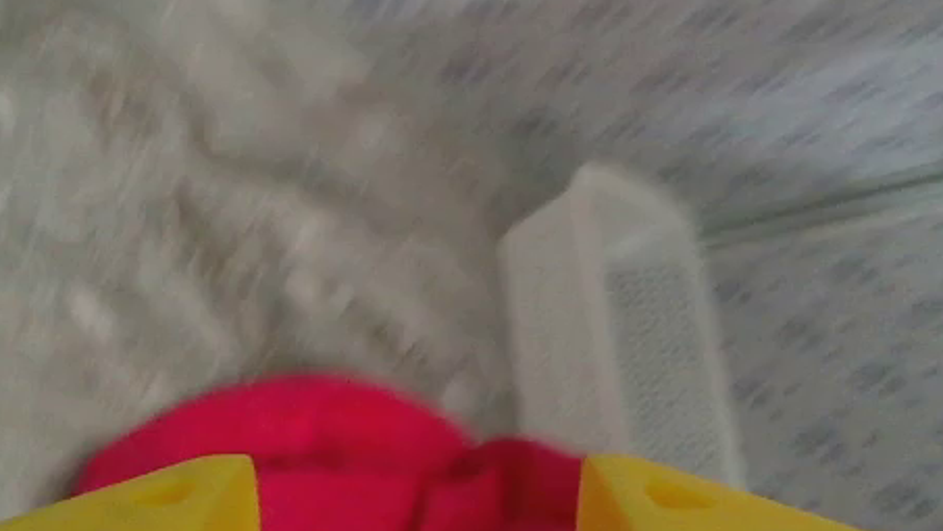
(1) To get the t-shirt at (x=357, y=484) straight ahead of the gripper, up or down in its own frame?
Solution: down
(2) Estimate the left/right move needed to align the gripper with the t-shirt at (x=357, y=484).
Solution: left by 3.4cm
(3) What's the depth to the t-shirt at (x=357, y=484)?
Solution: roughly 49.6cm
